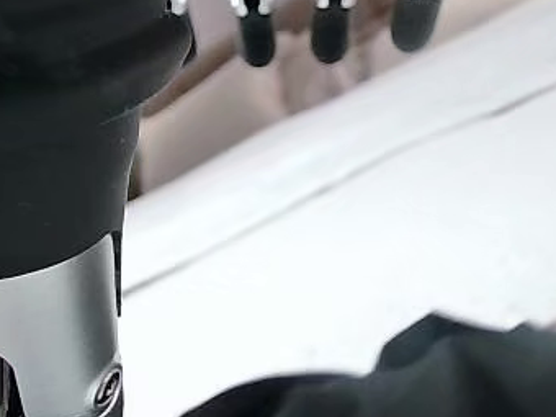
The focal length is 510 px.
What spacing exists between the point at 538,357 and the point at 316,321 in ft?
1.04

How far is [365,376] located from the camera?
0.18 meters

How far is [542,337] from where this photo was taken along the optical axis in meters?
0.16

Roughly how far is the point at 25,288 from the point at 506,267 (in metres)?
0.36

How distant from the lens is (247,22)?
0.534 feet

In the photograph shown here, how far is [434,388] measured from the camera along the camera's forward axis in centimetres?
11.7

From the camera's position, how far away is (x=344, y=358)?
0.36 meters

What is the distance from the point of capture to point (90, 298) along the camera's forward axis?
0.235 feet

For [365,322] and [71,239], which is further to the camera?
[365,322]

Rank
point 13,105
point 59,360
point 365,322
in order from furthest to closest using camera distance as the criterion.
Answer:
point 365,322
point 59,360
point 13,105

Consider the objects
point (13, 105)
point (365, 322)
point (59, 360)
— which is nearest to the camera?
point (13, 105)

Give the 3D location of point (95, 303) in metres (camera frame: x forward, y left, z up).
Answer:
(0.073, 0.026, -0.013)

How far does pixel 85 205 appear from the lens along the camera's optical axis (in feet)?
0.20

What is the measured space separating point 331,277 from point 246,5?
14.31 inches

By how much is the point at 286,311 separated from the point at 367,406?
34.5cm

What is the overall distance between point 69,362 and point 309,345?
1.113 ft

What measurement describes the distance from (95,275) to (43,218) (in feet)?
0.05

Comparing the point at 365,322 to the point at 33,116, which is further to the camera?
the point at 365,322

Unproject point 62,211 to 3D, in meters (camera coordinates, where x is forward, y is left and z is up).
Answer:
(0.060, 0.026, 0.000)

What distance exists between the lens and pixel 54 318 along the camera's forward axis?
0.227 ft

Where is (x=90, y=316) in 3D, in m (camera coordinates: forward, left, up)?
(0.073, 0.027, -0.015)

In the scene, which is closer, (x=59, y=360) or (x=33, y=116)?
(x=33, y=116)

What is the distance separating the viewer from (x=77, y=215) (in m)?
0.06
